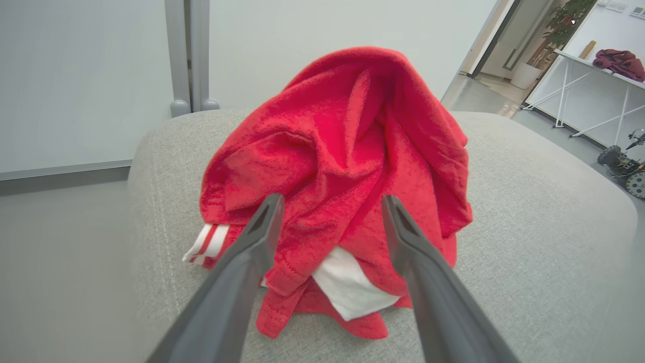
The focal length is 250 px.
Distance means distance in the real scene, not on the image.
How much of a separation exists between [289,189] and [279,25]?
1.941 feet

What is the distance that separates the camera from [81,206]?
549 mm

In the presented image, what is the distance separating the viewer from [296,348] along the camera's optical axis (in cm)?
16.4

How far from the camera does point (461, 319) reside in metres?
0.059

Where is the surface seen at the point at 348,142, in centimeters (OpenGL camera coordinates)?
(1.4, 2.0, -13.4)

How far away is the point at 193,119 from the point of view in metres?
0.336

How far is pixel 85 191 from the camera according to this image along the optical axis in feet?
1.900

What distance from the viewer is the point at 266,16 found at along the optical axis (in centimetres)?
56.5

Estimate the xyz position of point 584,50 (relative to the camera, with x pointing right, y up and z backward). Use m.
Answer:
(3.026, 1.507, -2.686)

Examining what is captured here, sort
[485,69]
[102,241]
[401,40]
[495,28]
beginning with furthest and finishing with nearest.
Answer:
1. [485,69]
2. [495,28]
3. [401,40]
4. [102,241]

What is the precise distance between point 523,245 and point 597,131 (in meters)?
3.749

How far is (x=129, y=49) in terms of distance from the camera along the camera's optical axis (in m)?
0.481

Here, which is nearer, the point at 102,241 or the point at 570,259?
the point at 570,259

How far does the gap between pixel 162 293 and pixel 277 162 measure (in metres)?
0.155

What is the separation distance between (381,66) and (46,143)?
2.389ft

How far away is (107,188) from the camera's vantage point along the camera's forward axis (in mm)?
603

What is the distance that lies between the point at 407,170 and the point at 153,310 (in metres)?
0.218

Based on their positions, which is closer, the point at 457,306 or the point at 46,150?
the point at 457,306

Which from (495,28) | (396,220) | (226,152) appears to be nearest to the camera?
(396,220)

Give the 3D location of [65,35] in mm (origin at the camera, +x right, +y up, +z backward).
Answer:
(-463, 263, -417)

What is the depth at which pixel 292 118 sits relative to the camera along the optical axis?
14.0cm

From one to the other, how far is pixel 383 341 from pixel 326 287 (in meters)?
0.070

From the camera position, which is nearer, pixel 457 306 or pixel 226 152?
pixel 457 306
